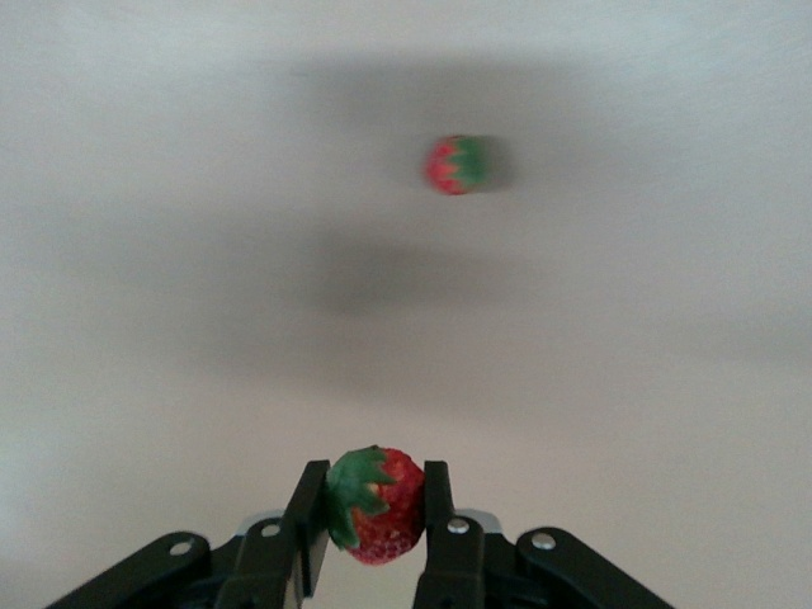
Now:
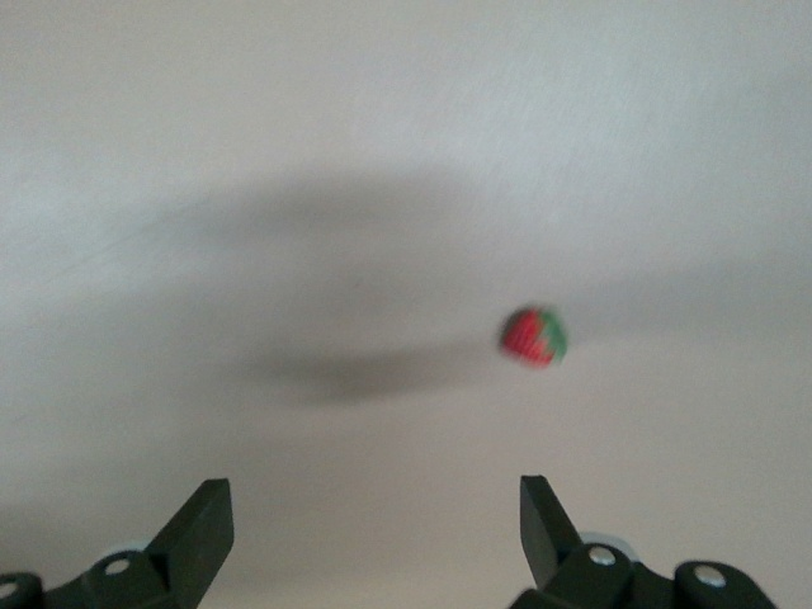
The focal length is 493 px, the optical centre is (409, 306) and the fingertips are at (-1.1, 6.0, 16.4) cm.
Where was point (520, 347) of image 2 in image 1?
[429, 173]
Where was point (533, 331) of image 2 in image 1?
[442, 160]
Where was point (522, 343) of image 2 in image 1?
[431, 169]
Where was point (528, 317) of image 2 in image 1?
[442, 148]
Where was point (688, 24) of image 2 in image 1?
out of view
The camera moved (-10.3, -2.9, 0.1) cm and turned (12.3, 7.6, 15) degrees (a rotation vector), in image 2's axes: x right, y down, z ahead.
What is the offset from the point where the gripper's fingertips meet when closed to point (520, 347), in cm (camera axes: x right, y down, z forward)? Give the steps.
In image 1: (429, 173)
Lens distortion: small
Without the rotation = (429, 173) rotated by (-12.3, -7.6, -15) degrees = (344, 288)
Parallax in x = 344 - 520 = -176 px
Pixels from centre = 344 - 409 = -65 px
Depth = (focal length × move right - pixels from centre × move ahead) / parallax = (493 × (-10.3) - (-65) × 0.1) / (-176) = (-5077.9 - (-6.5)) / (-176) = -5071.4 / (-176) = 28.8 cm
Right of the camera = (x - centre x) × depth / focal length = (520 - 409) × 28.8 / 493 = 6.5 cm
Down from the camera = (y - centre y) × depth / focal length = (347 - 306) × 28.8 / 493 = 2.4 cm
Offset = (right, down, depth) - fingertips = (6.5, 2.4, 28.8) - (-1.1, 6.0, 16.4) = (7.6, -3.6, 12.4) cm
Between the fingers? no
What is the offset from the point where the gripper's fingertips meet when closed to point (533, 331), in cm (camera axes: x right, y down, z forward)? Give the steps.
In image 1: (442, 160)
Lens distortion: small
Without the rotation = (442, 160) rotated by (-12.3, -7.6, -15) degrees = (353, 273)
Parallax in x = 353 - 533 = -180 px
Pixels from centre = 353 - 409 = -56 px
Depth = (focal length × move right - pixels from centre × move ahead) / parallax = (493 × (-10.3) - (-56) × 0.1) / (-180) = (-5077.9 - (-5.6)) / (-180) = -5072.3 / (-180) = 28.2 cm
Right of the camera = (x - centre x) × depth / focal length = (533 - 409) × 28.2 / 493 = 7.1 cm
Down from the camera = (y - centre y) × depth / focal length = (331 - 306) × 28.2 / 493 = 1.4 cm
Offset = (right, down, depth) - fingertips = (7.1, 1.4, 28.2) - (-1.1, 6.0, 16.4) = (8.2, -4.6, 11.8) cm
Between the fingers? no
